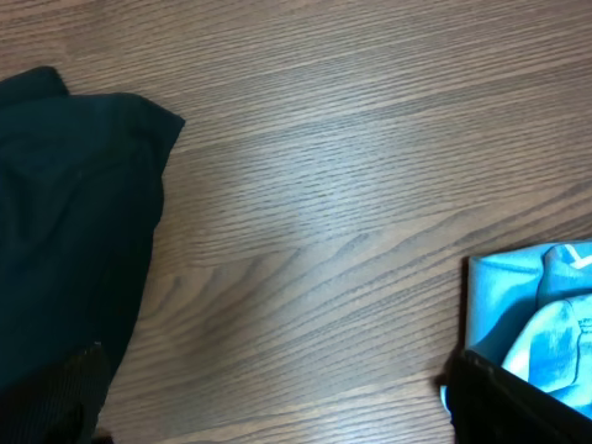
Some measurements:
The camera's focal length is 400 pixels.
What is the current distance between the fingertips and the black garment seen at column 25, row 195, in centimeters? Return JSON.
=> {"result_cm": 25.9}
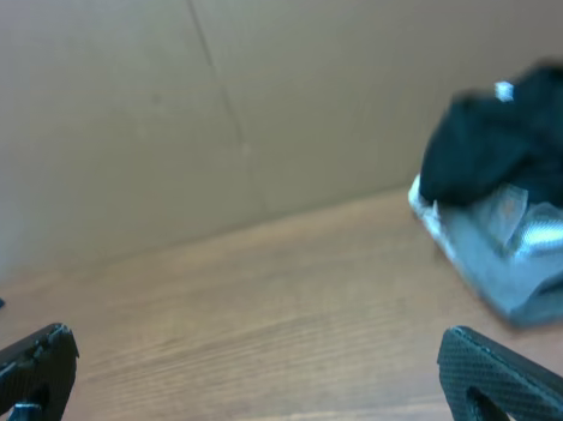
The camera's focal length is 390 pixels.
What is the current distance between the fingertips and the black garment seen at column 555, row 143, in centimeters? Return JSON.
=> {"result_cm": 39.8}
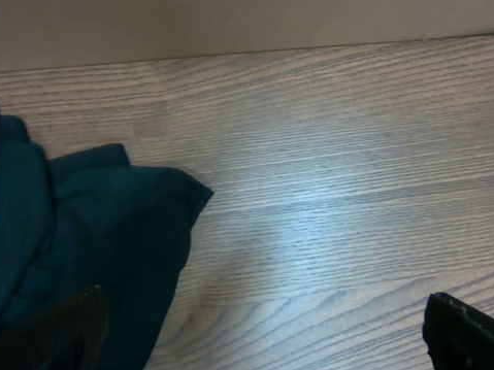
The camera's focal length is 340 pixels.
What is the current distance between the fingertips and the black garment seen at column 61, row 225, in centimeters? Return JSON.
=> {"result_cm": 27.5}
